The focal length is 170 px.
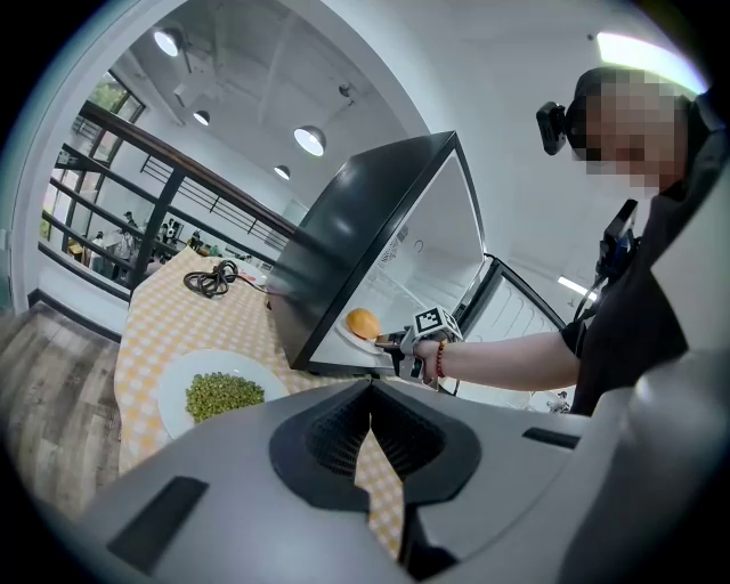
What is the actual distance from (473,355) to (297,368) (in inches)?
11.63

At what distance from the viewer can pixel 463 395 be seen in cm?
45.0

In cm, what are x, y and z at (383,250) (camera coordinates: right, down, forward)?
(2.3, -6.1, 23.8)

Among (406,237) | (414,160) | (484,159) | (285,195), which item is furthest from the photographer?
(285,195)

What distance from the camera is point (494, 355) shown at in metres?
0.245

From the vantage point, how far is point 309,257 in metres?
0.330

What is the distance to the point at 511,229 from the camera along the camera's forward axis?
2.631 metres

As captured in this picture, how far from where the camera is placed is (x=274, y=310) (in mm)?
350

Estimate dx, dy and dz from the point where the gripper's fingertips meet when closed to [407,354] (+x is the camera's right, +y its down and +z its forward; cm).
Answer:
(7.4, 7.0, 22.6)

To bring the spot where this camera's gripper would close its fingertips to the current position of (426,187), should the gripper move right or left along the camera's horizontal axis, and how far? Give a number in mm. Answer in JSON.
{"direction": "right", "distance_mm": 80}

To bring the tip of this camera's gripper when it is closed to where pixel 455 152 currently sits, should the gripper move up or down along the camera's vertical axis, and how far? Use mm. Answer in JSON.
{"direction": "up", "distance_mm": 300}

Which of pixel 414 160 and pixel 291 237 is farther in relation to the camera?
pixel 291 237

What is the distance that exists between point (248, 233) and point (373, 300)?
18.226ft

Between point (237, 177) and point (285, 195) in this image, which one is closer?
point (237, 177)

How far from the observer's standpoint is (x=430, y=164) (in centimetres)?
21.7

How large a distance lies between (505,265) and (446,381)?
40.6 cm

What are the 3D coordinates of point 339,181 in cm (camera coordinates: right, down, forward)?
(-7.5, -29.7, 40.7)

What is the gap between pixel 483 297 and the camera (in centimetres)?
46.2

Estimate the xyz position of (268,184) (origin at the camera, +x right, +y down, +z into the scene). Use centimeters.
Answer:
(-279.6, -310.7, 400.1)

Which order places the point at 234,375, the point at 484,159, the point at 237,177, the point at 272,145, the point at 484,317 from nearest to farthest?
the point at 234,375 < the point at 484,317 < the point at 484,159 < the point at 272,145 < the point at 237,177

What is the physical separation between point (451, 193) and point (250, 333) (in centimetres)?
49.1

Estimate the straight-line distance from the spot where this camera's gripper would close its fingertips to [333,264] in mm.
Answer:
193

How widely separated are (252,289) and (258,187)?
5.318 metres

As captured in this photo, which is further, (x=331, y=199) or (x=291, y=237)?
(x=291, y=237)

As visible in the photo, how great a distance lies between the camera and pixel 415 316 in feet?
1.202

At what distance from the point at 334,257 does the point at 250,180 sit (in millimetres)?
5547

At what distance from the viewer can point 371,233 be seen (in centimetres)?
23.3
